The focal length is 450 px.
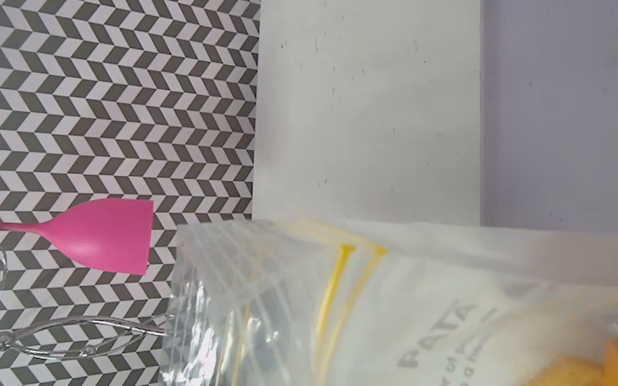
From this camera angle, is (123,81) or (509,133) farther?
(123,81)

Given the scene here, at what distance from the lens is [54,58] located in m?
0.598

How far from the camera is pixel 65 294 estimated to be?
639 millimetres

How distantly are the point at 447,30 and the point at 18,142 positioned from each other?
57.2cm

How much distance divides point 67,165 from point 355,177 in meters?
0.446

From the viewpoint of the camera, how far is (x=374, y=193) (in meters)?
0.395

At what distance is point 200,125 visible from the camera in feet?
2.369

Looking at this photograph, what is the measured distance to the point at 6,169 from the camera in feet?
1.931

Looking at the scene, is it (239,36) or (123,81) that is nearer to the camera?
(123,81)

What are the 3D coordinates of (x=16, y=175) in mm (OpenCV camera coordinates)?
(-409, -23, 595)

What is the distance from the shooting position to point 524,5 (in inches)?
10.40

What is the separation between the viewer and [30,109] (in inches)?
23.30

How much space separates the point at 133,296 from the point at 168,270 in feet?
0.210

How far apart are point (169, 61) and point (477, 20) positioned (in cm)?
51.2

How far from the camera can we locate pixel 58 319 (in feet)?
2.083

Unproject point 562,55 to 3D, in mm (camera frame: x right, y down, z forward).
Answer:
(136, -70, 247)

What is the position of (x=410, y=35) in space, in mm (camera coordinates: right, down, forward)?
(80, -117, 353)

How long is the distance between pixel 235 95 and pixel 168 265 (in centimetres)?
28.6

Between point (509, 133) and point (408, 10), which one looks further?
point (408, 10)

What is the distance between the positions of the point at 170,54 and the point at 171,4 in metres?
0.070

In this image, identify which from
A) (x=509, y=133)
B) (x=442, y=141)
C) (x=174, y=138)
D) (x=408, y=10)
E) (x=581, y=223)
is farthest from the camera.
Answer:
(x=174, y=138)

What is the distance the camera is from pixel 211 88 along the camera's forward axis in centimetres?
72.3

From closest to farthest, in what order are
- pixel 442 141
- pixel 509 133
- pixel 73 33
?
pixel 509 133 → pixel 442 141 → pixel 73 33
